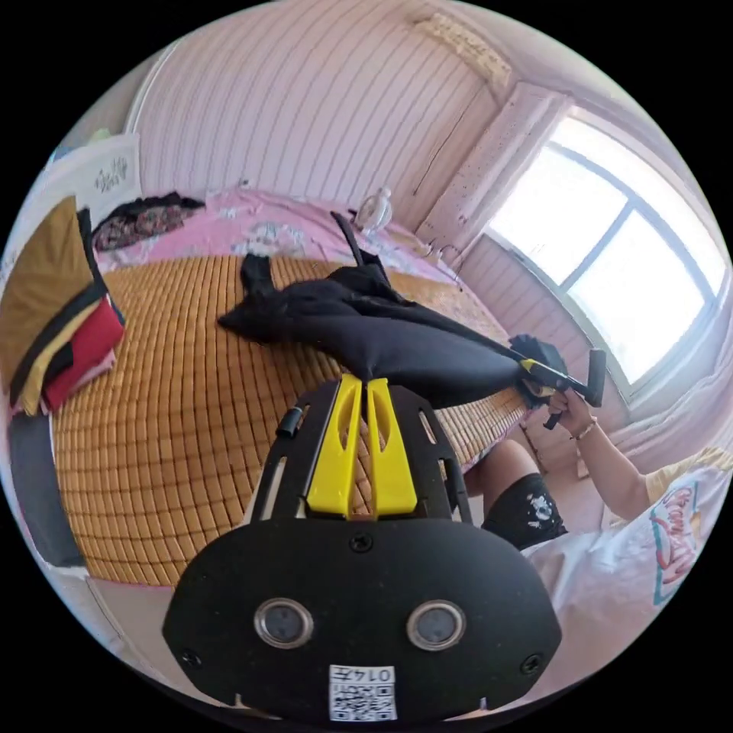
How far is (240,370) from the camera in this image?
0.440 metres

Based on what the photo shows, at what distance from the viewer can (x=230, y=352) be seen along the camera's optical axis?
0.454 meters

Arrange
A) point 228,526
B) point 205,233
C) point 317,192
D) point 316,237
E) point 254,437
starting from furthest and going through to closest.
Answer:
point 317,192 > point 316,237 > point 205,233 > point 254,437 > point 228,526

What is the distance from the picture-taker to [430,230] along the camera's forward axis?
2262 millimetres

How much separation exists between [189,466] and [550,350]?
140.4 centimetres

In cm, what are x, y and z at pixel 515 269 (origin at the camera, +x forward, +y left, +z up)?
(174.7, -151.3, 107.3)

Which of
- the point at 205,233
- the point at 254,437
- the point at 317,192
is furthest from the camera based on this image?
the point at 317,192

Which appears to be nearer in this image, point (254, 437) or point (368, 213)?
point (254, 437)

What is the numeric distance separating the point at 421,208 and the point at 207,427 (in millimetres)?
2968

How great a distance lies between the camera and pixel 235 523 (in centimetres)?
26.5

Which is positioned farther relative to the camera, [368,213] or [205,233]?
[368,213]

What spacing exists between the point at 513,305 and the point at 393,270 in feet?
4.979

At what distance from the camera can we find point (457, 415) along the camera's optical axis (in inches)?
25.37

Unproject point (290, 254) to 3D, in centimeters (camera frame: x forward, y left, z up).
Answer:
(83.4, 34.9, 52.9)

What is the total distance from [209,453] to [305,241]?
1.055 meters

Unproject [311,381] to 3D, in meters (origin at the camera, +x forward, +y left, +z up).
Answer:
(0.503, 0.138, -0.019)

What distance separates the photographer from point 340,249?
1.042 meters

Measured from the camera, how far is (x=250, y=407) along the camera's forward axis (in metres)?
0.405

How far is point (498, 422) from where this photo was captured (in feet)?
2.372

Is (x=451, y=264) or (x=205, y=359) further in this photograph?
(x=451, y=264)

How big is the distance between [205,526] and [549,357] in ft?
4.252

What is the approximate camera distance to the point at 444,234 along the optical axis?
2.135m

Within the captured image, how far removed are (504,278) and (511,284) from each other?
0.104m
